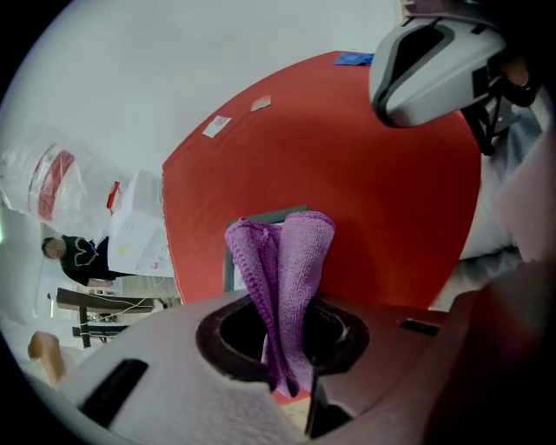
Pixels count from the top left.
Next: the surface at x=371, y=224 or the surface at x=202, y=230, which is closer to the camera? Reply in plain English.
That's the surface at x=371, y=224.
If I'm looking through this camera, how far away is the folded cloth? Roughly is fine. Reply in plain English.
Its depth is about 87 mm.
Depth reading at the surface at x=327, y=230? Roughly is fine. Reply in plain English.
The camera is 92 mm from the surface at x=327, y=230.
